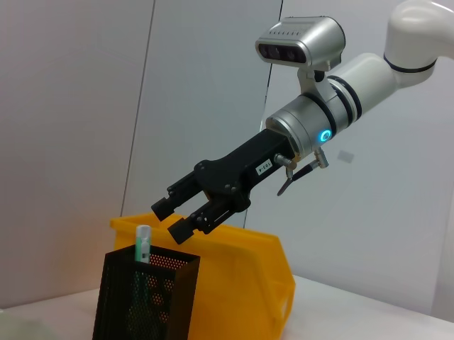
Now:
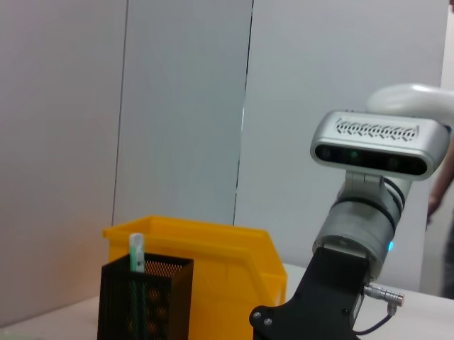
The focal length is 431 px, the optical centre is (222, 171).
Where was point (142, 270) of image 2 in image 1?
[147, 262]
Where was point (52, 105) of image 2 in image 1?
[71, 89]
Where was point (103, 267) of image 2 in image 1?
[106, 254]
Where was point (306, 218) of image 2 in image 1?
[318, 230]
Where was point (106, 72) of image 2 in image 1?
[128, 62]
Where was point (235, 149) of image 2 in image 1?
hidden
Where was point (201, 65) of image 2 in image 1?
[223, 65]
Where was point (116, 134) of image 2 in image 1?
[133, 126]
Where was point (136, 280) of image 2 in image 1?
[139, 271]
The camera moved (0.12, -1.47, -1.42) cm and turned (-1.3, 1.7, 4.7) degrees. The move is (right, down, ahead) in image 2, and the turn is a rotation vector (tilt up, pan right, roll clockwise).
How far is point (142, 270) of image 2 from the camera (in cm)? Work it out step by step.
In image 1: (147, 262)
Lens distortion: small
Corrected for the turn = (147, 262) rotated by (1.3, -1.7, -4.7) degrees = (141, 259)
Disparity in y = 259 - 270 = -11 px
Pixels from centre = 259 - 171 = 88 px
Depth = (focal length × move down - pixels from centre × move ahead) / disparity = (431 × (-1.47) - 88 × (-1.42)) / (-11) = (-633.57 - (-124.96)) / (-11) = -508.61 / (-11) = 46.2 cm
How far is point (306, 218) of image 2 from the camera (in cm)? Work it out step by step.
In image 1: (318, 230)
Lens distortion: small
Corrected for the turn = (318, 230) rotated by (1.3, -1.7, -4.7) degrees = (309, 212)
Disparity in y = 212 - 218 = -6 px, too small to triangulate
Depth ≈ 94.3 cm
